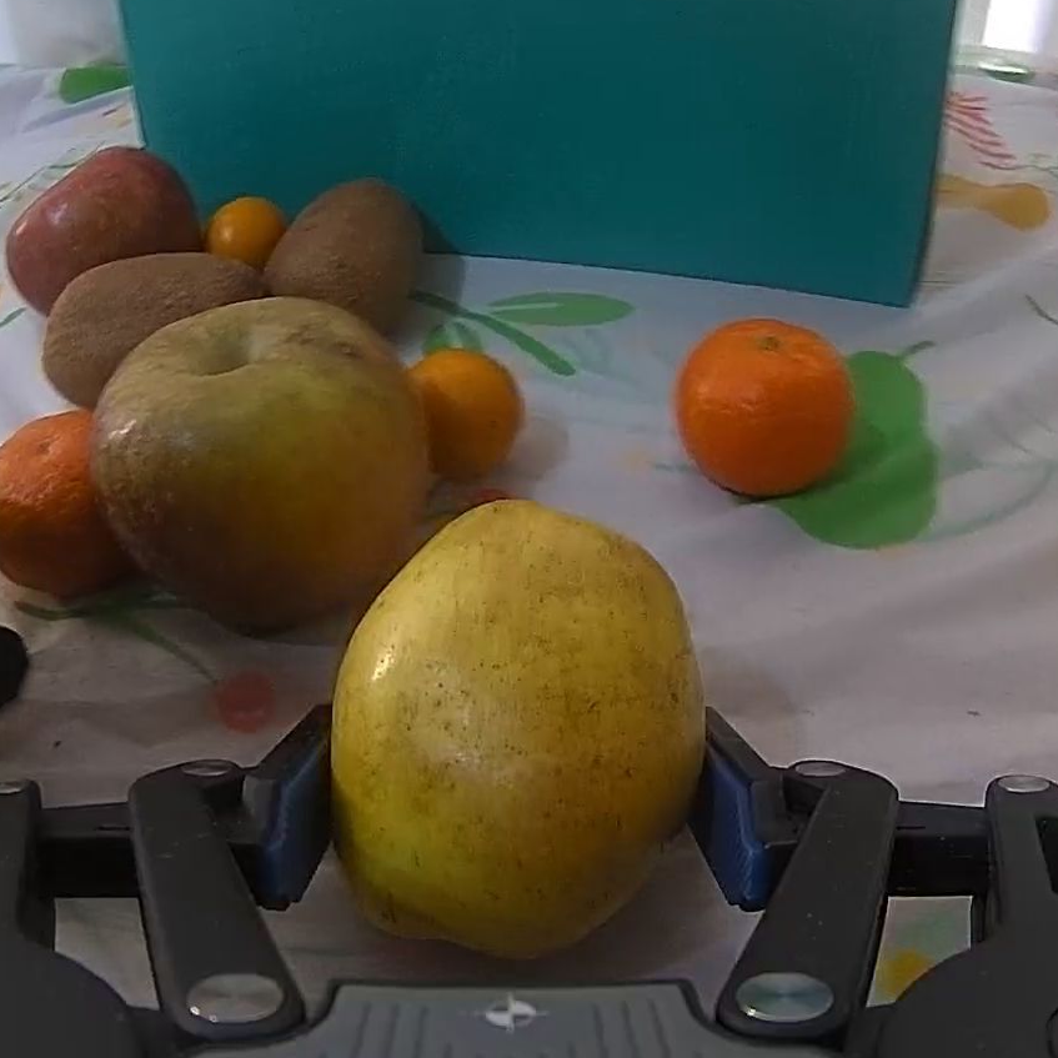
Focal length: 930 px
If the wrist turned the camera toward the kiwi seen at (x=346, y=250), would it be turning left or right?
left

If a robot asked for the item further right, in the camera's view, chose wrongly, which did it take, the kiwi or the yellow pear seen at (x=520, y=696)?
the kiwi

With equal real widths, which would appear wider in the image: the kiwi or the yellow pear?
the yellow pear

